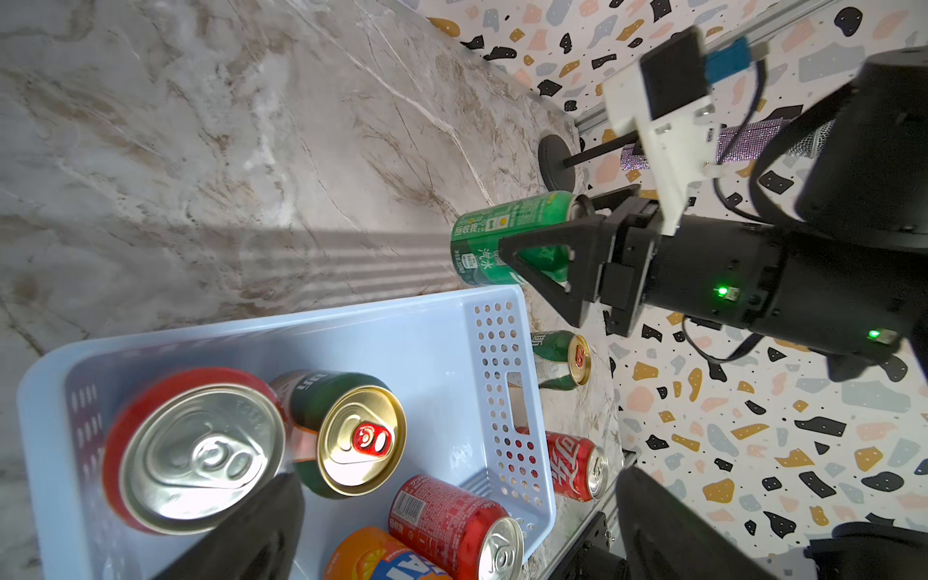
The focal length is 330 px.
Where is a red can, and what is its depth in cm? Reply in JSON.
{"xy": [456, 526], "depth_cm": 24.9}
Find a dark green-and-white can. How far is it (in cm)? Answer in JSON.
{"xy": [562, 349], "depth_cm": 35.4}
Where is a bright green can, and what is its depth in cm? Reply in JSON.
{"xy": [546, 210], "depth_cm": 21.7}
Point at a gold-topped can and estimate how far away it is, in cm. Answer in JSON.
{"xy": [346, 417], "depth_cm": 17.5}
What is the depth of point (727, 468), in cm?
63.6
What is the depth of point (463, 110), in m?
0.445
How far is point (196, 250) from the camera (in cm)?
22.8
